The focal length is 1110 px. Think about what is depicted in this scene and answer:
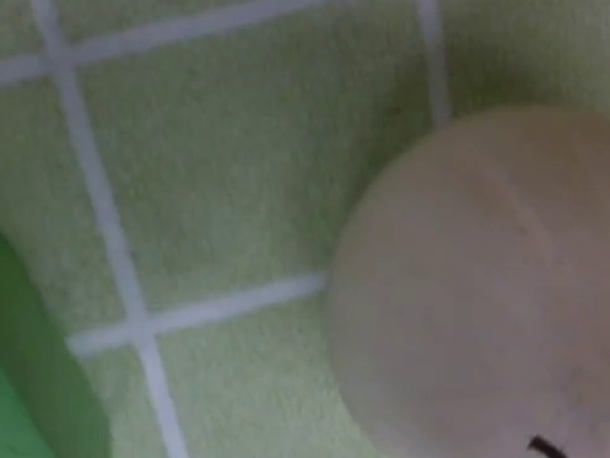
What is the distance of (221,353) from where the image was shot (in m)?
0.159

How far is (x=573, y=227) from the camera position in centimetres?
12.1

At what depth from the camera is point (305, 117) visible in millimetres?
151

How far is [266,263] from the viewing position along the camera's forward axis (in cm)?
15.6

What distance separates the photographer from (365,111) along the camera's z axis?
15.3 centimetres

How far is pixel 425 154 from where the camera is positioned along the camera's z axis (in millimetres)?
135

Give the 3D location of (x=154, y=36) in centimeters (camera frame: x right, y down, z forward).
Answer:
(-2.0, -2.5, 14.4)

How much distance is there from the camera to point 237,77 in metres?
0.148

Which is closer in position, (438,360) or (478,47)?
(438,360)

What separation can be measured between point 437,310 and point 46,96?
0.193ft

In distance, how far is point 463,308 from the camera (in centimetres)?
12.2

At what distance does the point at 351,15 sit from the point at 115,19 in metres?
0.031

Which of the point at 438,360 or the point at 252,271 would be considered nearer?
the point at 438,360

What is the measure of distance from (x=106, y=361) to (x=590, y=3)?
3.28 inches

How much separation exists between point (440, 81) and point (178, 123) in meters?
0.036

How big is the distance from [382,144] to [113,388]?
0.051m

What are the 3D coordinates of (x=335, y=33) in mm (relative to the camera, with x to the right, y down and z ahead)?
(4, -26, 149)

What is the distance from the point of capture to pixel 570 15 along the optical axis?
155mm

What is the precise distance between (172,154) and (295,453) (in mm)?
50

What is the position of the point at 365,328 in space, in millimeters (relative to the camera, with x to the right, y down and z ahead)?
(7, 12, 128)

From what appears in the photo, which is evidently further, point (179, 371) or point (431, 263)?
point (179, 371)
